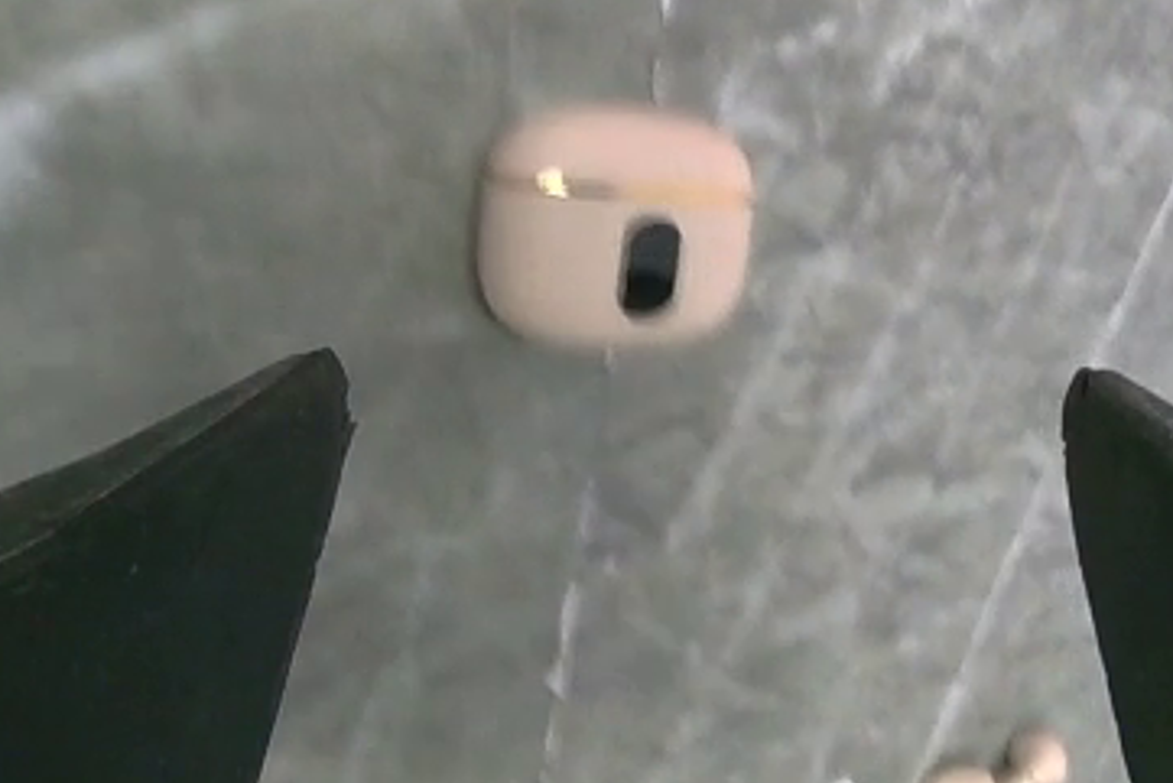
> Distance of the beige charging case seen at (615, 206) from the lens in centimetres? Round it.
22 centimetres
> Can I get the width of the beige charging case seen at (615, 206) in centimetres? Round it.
5 centimetres
